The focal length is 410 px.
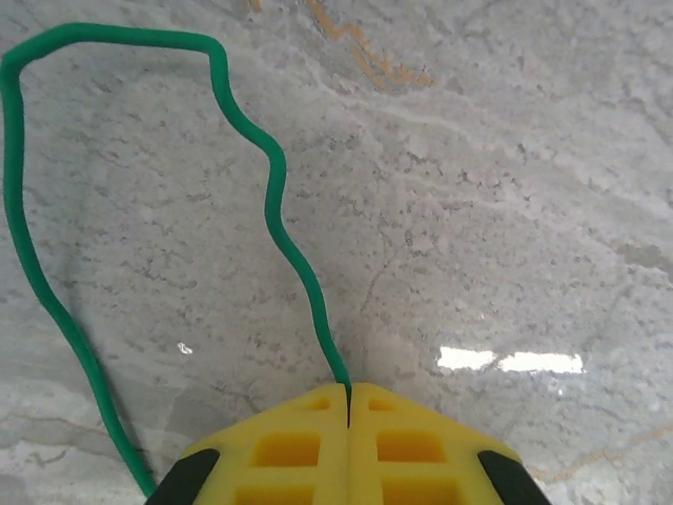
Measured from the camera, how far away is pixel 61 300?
9.3 centimetres

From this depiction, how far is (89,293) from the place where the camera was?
0.093 meters

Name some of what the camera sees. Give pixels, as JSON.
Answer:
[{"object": "green cable", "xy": [276, 179]}]

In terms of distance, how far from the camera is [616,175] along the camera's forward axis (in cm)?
9.2

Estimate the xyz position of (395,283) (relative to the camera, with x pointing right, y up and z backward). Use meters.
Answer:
(0.012, -0.007, -0.095)

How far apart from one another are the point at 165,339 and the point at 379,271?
0.052 metres

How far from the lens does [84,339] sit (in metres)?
0.095

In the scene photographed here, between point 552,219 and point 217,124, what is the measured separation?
0.077 metres

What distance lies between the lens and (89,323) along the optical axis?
0.094 meters

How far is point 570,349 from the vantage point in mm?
98

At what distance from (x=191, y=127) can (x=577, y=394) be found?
110 mm

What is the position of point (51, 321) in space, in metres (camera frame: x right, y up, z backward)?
(-0.067, -0.016, -0.094)

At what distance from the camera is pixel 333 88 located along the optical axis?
87 mm

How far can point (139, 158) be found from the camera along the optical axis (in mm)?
89

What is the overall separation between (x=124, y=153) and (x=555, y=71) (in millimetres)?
95
